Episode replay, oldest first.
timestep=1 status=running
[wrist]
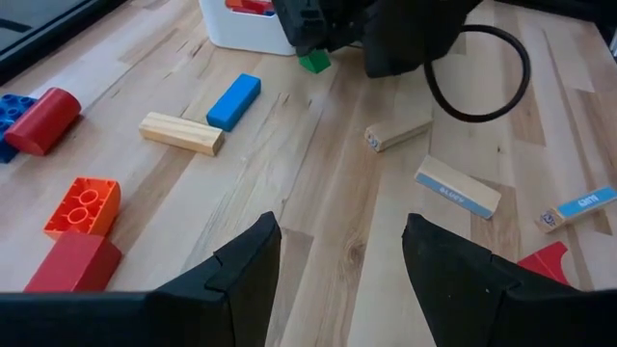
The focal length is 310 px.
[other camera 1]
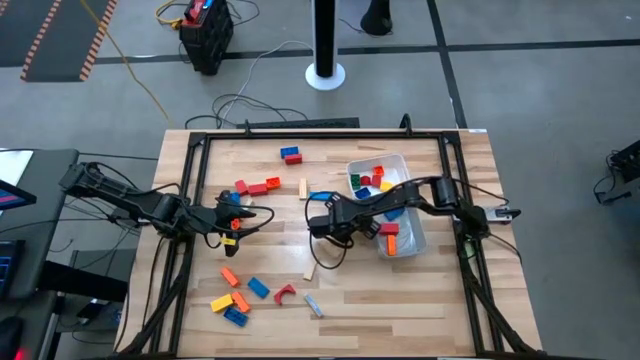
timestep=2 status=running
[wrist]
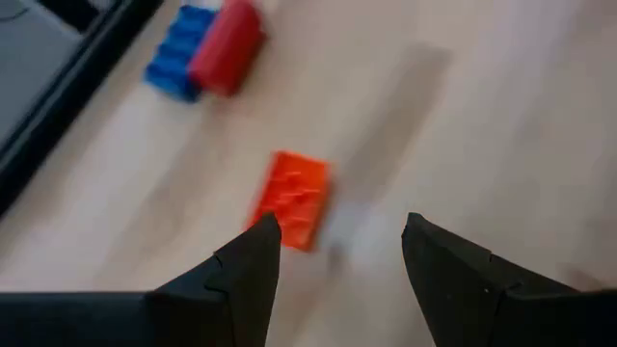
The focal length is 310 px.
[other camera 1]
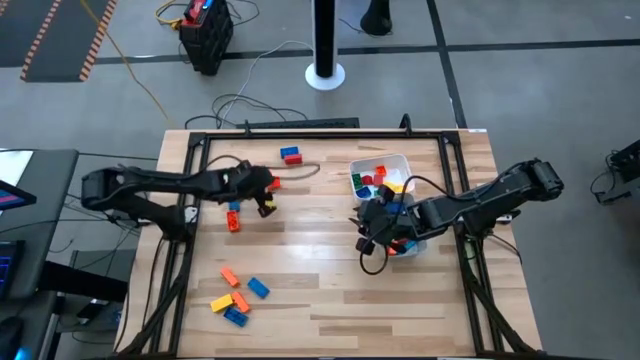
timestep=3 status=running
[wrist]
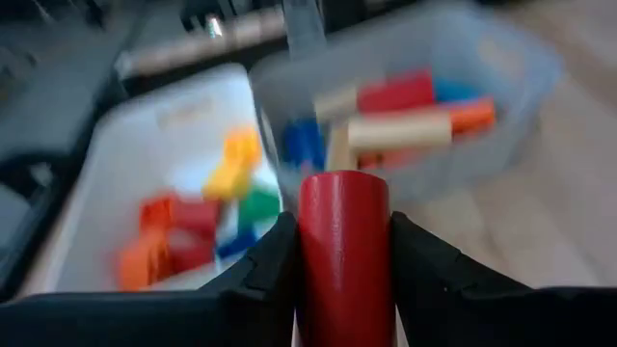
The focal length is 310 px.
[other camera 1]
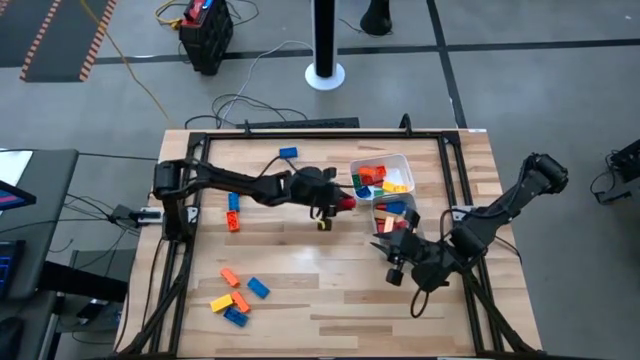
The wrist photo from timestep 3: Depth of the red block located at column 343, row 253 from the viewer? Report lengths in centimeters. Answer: 8.4
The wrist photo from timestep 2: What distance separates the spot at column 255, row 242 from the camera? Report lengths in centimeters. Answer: 8.1
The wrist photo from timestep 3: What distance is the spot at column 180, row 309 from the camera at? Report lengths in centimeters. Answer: 3.5
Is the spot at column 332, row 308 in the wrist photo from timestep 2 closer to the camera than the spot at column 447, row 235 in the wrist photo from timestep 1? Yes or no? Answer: no
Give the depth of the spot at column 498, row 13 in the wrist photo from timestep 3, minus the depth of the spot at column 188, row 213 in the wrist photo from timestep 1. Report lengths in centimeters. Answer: 14.4
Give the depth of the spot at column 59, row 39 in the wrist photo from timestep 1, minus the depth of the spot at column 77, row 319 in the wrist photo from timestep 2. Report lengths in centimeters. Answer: 33.8
